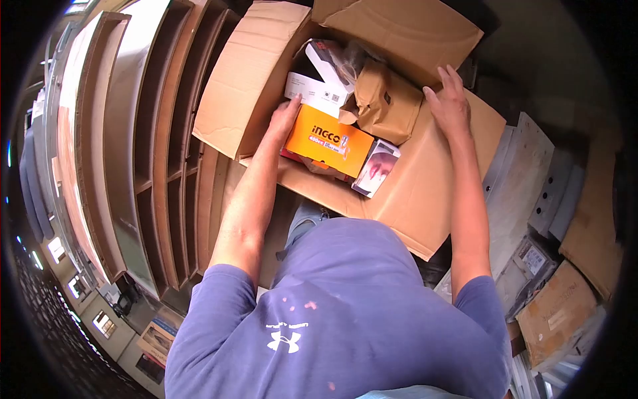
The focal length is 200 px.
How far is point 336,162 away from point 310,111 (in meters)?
0.152

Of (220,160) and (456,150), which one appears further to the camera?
(220,160)

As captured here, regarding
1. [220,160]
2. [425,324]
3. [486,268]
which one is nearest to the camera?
[425,324]

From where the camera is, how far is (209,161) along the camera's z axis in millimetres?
708

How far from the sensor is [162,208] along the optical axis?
1.838ft

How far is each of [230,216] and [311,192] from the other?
0.236m

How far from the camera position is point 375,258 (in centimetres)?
29.5

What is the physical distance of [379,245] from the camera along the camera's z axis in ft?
1.055

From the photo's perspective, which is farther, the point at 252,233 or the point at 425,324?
the point at 252,233

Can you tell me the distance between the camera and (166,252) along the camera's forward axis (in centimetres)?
65.5

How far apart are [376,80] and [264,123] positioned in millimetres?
328

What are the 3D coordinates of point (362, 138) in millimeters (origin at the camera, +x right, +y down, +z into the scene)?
(120, -163, 527)

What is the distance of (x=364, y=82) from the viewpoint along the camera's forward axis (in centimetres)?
47.5

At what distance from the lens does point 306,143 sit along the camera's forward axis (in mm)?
502

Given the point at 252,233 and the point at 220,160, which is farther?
the point at 220,160

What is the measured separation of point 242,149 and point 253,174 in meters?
0.154

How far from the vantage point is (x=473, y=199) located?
0.990ft

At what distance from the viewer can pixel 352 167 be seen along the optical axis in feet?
1.791

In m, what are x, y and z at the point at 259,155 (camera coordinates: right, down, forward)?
(-0.122, -0.088, 0.401)

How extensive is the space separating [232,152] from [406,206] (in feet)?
1.471

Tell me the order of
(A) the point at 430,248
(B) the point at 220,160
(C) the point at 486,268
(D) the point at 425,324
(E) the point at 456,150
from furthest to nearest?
(B) the point at 220,160
(A) the point at 430,248
(E) the point at 456,150
(C) the point at 486,268
(D) the point at 425,324

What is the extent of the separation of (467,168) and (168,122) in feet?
2.448

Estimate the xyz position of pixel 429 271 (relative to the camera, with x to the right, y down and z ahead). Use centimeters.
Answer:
(64.1, 42.2, 99.3)
